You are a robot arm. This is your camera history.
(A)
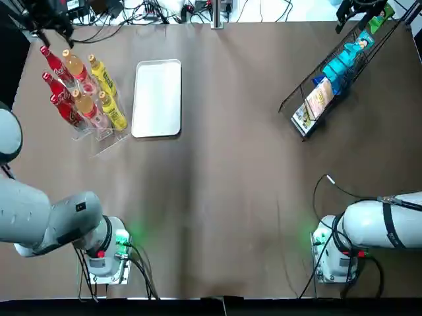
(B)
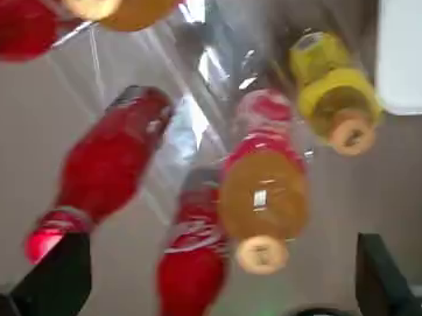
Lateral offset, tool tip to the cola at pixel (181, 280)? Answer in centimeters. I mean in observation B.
left: 4.0
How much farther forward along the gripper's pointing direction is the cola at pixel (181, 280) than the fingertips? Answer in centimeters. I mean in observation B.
13.3
